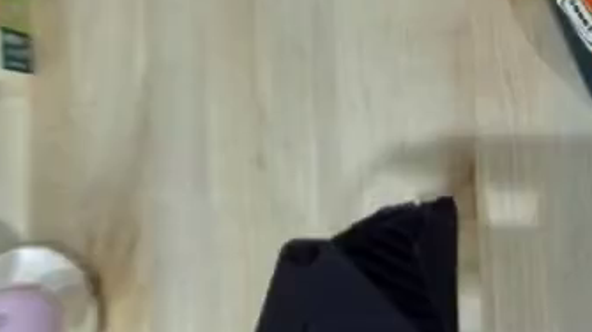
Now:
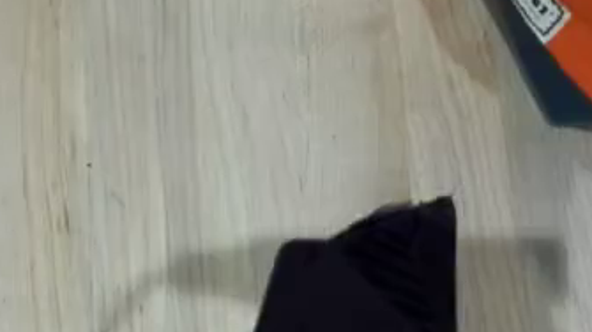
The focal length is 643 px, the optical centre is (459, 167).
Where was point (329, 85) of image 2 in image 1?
[424, 76]
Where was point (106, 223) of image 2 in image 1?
[283, 162]
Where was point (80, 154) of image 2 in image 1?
[267, 117]
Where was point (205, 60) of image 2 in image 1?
[343, 56]
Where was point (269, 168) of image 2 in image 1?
[382, 132]
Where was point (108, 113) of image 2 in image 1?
[283, 91]
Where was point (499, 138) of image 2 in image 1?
[540, 118]
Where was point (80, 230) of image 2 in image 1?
[268, 166]
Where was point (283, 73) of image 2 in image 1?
[393, 66]
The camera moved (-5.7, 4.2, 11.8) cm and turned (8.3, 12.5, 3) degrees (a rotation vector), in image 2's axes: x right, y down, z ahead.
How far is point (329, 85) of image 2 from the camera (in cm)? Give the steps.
In image 1: (424, 76)
Lens distortion: small
With the camera's turn undone = (424, 76) rotated by (-8.3, -12.5, -3) degrees = (278, 174)
Shift in y = 174 - 85 = 89 px
Pixels from centre = 174 - 167 = 7 px
Depth = (focal length * move down - pixels from centre * move ahead) / shift = (643 * 4.2 - 7 * 11.8) / 89 = (2700.6 - 82.6) / 89 = 2618 / 89 = 29.4 cm
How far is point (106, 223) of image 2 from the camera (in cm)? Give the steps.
In image 1: (283, 162)
Lens distortion: small
With the camera's turn undone = (283, 162) rotated by (-8.3, -12.5, -3) degrees = (119, 274)
Shift in y = 274 - 223 = 51 px
Pixels from centre = 274 - 167 = 107 px
Depth = (focal length * move down - pixels from centre * move ahead) / shift = (643 * 4.2 - 107 * 11.8) / 51 = (2700.6 - 1262.6) / 51 = 1438 / 51 = 28.2 cm
